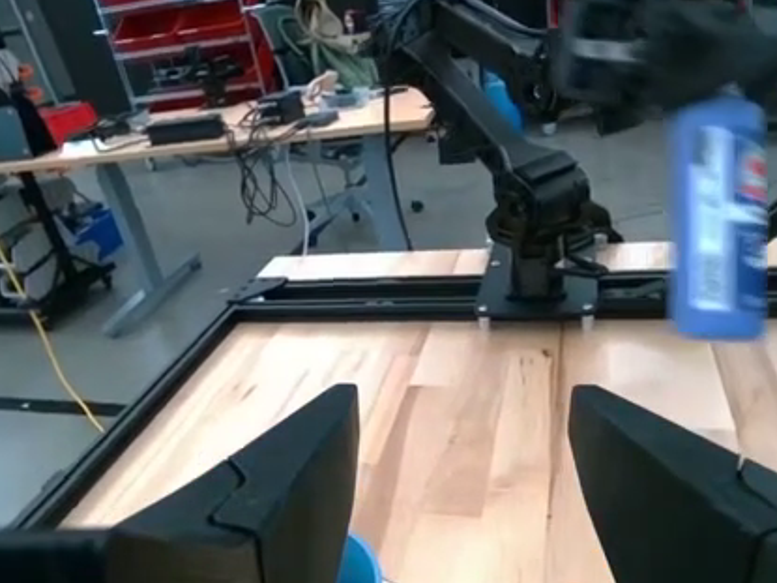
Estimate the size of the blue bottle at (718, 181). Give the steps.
Physical size ≈ 13.8 cm
Opposite edges: (717, 340), (720, 96)
Apparent size = sqrt((720 - 717)^2 + (340 - 96)^2) = 244 px
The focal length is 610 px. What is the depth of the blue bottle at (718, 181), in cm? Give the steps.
Depth = focal length * physical size / apparent size = 610 * 13.8 / 244 = 34.5 cm
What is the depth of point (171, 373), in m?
0.64
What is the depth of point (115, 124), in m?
2.40
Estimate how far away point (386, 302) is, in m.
0.70
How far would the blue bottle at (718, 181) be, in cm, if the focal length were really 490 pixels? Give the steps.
Depth = focal length * physical size / apparent size = 490 * 13.8 / 244 = 27.7 cm
